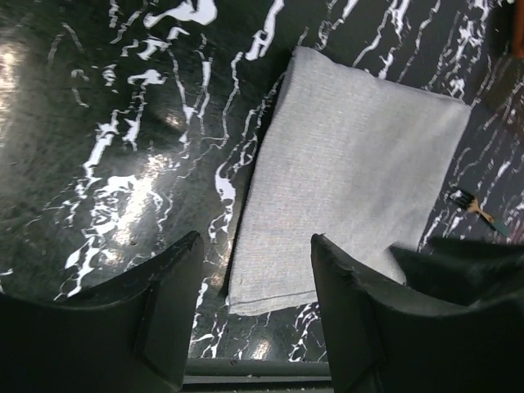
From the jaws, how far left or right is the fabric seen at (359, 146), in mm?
Right by 96 millimeters.
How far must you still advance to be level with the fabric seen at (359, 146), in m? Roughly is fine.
0.16 meters.
